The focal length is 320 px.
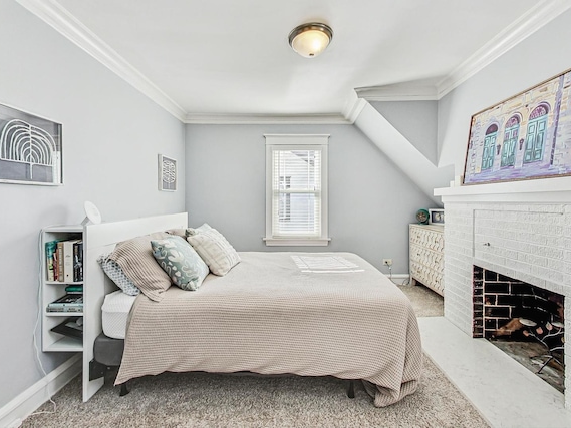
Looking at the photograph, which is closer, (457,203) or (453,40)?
(453,40)

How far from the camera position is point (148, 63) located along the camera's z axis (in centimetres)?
285

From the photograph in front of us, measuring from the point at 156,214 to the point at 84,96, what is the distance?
1551 millimetres

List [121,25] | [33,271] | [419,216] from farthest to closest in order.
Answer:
[419,216] > [121,25] > [33,271]

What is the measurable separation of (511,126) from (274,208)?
298cm

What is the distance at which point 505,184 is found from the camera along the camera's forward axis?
2.27 metres

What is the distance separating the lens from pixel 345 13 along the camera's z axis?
209 centimetres

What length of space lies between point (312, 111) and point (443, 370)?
333cm

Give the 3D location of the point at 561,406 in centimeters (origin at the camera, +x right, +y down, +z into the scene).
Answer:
(156, 109, 181)

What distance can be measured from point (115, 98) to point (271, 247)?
8.83 feet

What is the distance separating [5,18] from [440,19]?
2569mm

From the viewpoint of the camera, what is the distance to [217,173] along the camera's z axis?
4655mm

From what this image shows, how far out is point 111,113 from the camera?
2754 millimetres

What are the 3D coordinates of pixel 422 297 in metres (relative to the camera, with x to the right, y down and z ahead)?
(1.68, 1.02, 3.92)

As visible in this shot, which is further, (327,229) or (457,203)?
(327,229)

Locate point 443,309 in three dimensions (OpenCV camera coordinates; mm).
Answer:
(1715, 1039, 3493)

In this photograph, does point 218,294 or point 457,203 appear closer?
point 218,294

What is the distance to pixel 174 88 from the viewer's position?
3504 millimetres

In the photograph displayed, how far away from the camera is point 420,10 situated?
2061 millimetres

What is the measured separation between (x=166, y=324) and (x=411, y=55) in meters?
2.78

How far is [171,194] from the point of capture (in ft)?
13.6

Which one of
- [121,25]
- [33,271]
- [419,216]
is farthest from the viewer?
[419,216]

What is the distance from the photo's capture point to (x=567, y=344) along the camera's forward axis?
1786 millimetres
